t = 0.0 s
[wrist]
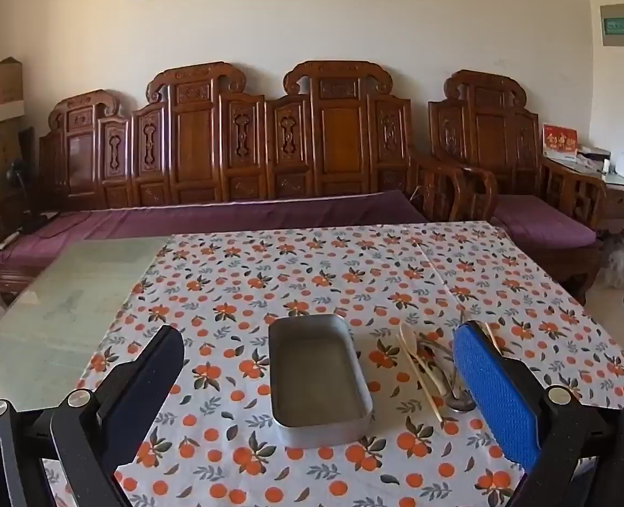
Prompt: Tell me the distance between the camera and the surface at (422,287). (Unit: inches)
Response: 26.9

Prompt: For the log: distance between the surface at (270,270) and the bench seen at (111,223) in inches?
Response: 40.2

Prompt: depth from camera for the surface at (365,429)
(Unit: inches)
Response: 14.8

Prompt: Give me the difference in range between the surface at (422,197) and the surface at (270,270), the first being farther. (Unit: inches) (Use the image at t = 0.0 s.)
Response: 24.0

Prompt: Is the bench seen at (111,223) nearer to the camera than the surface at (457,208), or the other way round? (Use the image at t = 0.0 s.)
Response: surface at (457,208)

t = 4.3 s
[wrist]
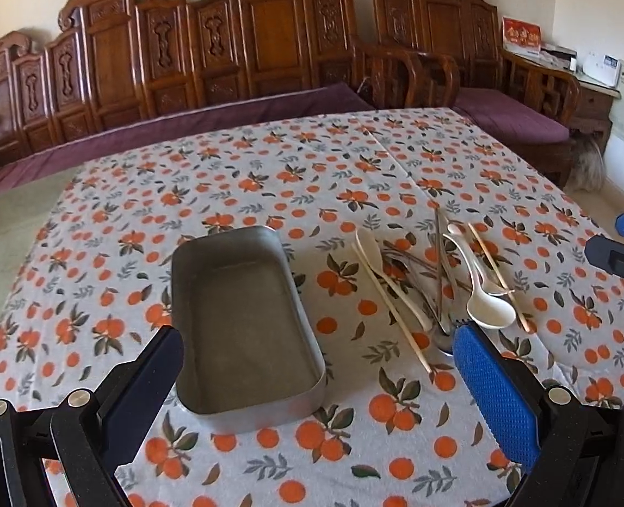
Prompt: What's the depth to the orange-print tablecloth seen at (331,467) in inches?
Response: 9.2

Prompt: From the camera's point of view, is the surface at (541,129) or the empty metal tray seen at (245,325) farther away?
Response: surface at (541,129)

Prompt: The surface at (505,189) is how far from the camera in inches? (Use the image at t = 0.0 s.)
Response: 61.6

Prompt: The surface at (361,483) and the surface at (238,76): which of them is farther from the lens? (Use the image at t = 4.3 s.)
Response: surface at (238,76)

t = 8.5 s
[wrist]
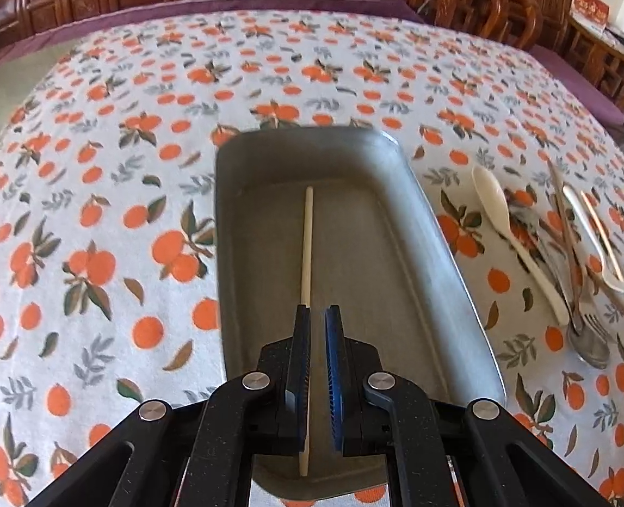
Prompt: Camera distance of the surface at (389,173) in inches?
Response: 9.1

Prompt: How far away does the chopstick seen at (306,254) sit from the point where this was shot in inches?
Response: 8.7

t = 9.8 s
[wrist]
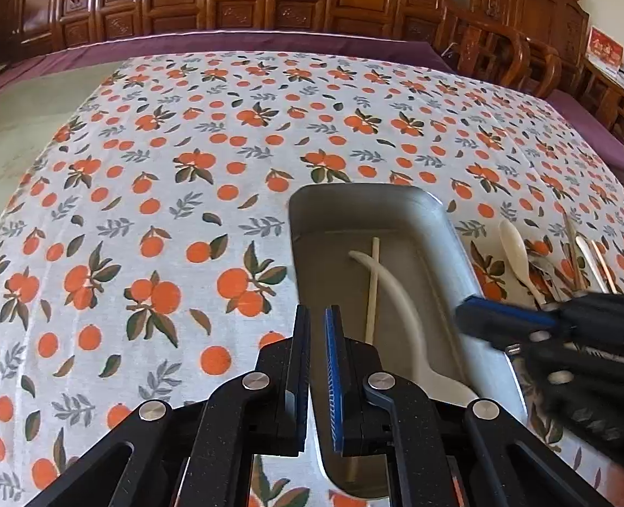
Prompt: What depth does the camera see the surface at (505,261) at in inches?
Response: 11.4

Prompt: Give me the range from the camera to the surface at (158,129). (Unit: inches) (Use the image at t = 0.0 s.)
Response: 57.7

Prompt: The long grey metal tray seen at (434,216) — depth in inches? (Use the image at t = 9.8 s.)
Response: 10.1

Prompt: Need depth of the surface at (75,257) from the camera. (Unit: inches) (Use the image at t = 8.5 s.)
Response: 8.0

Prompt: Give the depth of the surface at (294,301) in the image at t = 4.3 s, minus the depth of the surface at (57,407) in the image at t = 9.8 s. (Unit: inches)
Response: 7.3

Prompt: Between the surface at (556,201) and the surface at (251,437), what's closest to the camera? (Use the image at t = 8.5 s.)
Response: surface at (251,437)

